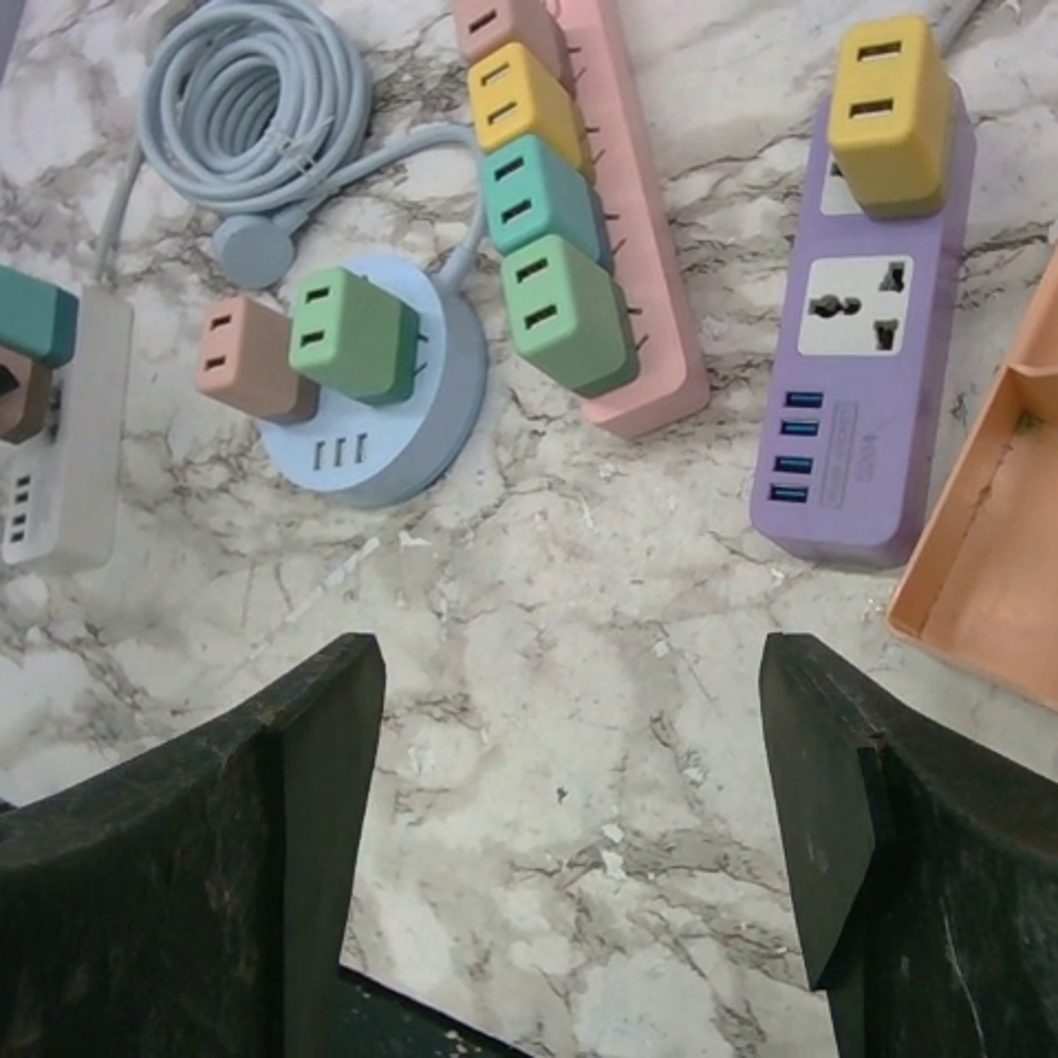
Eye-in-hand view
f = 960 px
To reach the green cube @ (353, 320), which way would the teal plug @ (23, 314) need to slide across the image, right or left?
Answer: Right
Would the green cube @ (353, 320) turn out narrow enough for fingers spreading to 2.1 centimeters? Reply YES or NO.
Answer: NO
